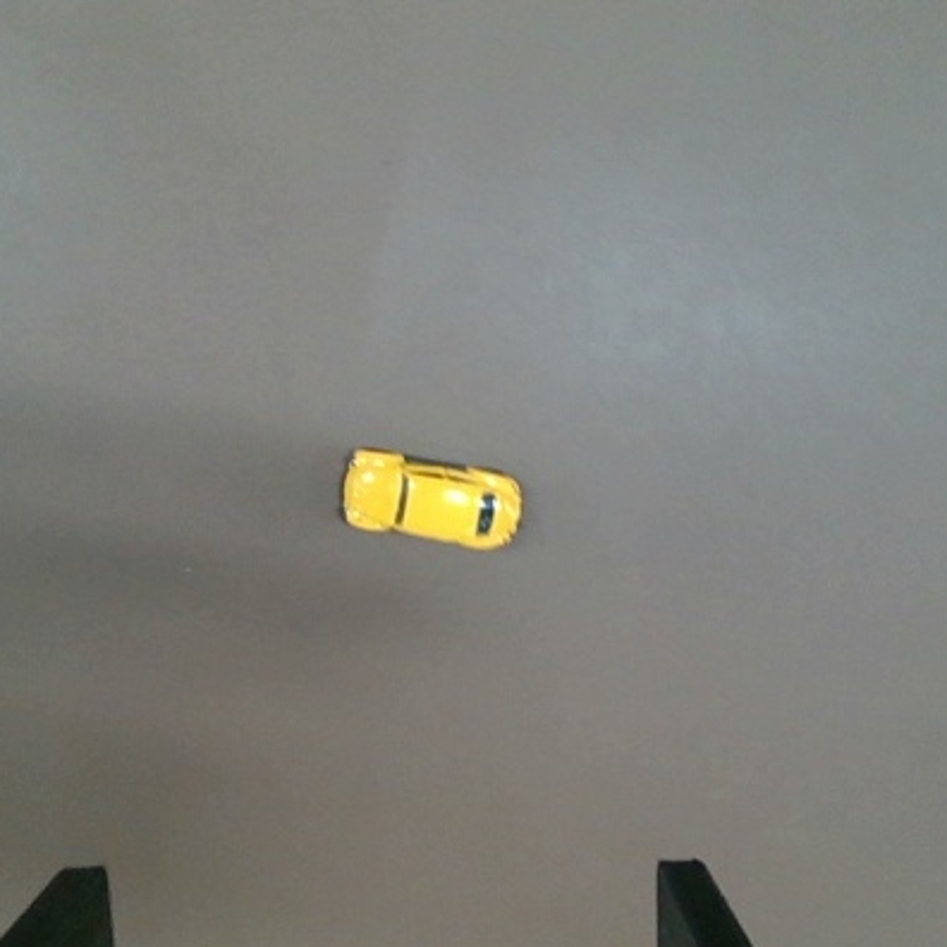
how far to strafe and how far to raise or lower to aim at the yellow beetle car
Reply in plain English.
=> Roughly 2.1 cm to the right and 3.6 cm up.
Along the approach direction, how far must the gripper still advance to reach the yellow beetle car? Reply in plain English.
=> Around 37.3 cm forward.
